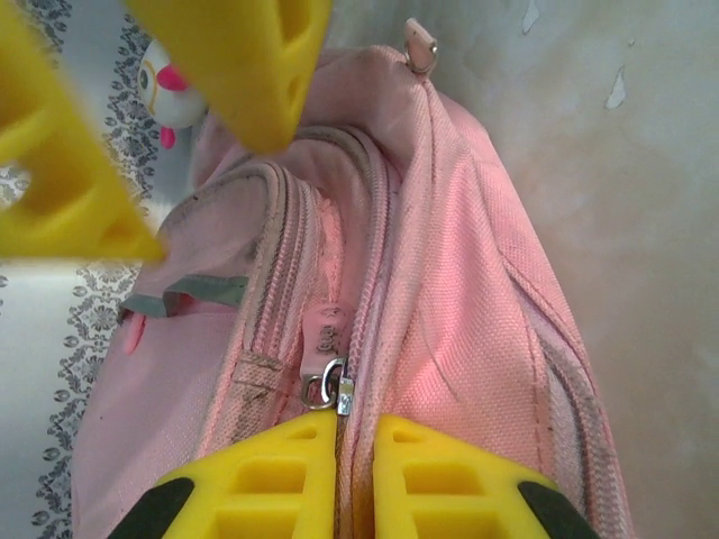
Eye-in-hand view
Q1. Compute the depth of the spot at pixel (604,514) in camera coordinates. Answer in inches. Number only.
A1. 3.2

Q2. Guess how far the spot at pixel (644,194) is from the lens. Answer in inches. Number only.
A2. 4.6

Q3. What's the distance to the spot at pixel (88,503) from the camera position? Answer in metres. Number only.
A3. 0.165

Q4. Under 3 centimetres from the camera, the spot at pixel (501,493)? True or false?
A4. false

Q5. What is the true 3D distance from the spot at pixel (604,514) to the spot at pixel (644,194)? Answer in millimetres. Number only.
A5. 81

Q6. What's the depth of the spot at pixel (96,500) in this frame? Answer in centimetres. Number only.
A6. 16.1

